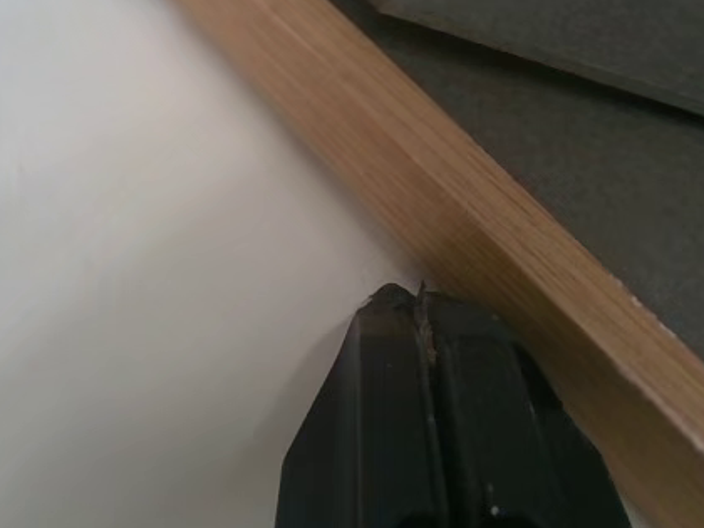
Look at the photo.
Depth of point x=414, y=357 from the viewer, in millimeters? 73 mm
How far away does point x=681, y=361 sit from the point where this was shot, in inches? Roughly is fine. 3 in
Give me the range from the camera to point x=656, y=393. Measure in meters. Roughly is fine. 0.08 m
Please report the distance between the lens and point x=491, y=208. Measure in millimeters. 86 mm
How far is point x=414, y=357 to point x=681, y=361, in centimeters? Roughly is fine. 3 cm
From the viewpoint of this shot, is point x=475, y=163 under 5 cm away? no
